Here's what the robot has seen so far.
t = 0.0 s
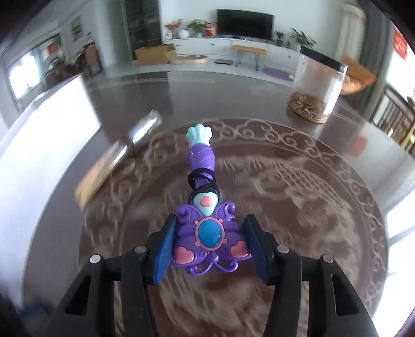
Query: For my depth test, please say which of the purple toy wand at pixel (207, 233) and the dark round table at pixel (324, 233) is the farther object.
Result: dark round table
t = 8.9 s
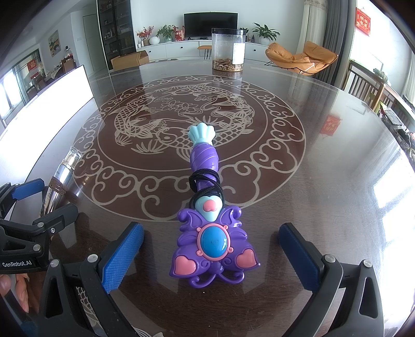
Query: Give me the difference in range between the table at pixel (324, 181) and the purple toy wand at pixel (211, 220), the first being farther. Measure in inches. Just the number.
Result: 1.6
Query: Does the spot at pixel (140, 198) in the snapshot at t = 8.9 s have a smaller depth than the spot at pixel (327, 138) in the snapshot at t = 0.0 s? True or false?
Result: true
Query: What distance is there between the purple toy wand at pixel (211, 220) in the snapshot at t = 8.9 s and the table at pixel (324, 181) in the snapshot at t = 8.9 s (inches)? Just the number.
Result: 5.1
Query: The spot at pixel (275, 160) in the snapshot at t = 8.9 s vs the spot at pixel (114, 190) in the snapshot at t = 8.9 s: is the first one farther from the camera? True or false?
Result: true
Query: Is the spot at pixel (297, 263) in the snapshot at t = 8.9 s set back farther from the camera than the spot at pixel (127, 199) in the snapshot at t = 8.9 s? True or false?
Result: false
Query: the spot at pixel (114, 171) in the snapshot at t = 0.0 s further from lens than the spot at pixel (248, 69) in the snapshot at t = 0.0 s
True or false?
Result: false
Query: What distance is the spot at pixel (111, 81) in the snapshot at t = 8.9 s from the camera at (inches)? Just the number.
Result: 14.3
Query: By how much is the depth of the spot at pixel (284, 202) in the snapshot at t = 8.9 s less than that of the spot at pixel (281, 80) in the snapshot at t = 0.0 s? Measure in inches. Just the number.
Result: 59.8
